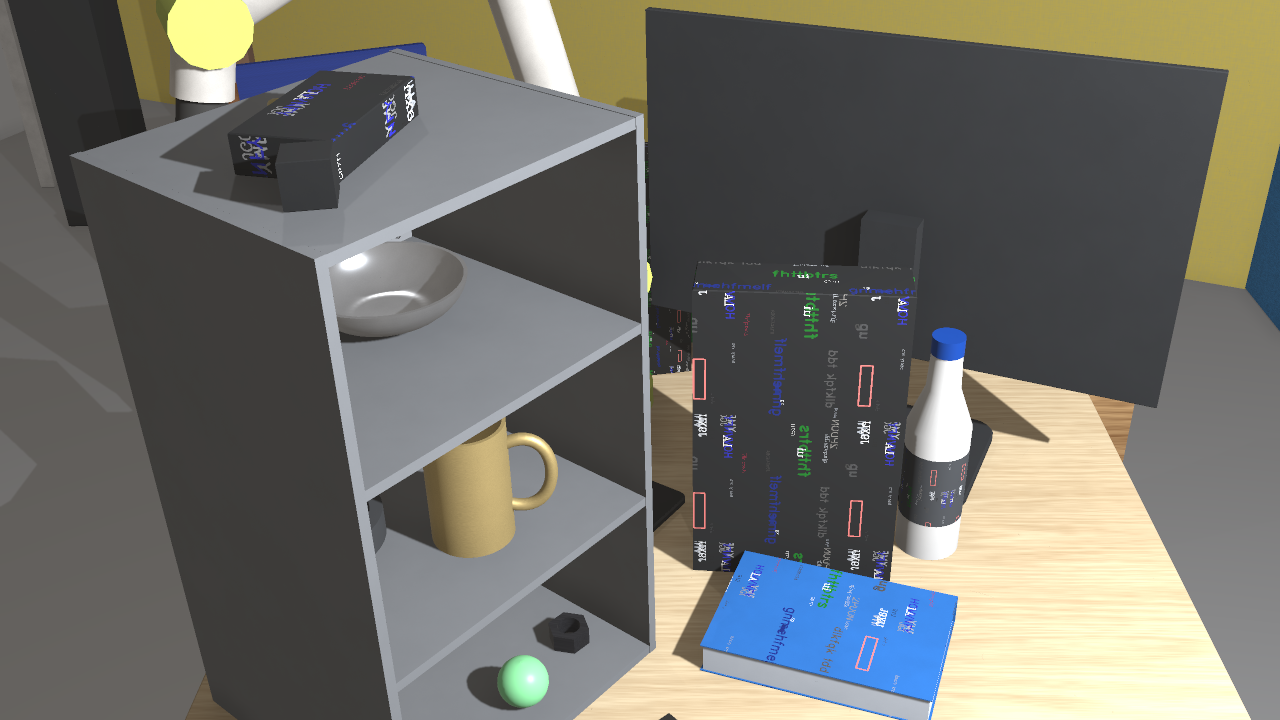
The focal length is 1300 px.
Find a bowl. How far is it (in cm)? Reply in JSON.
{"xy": [396, 288], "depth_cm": 102.4}
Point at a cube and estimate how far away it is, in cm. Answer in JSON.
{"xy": [307, 176], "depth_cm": 75.9}
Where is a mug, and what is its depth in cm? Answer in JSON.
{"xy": [481, 492], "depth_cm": 97.0}
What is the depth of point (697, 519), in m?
1.209
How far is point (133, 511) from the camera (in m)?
2.740
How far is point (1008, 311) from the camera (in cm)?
126.2
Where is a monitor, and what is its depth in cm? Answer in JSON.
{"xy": [940, 185], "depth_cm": 123.1}
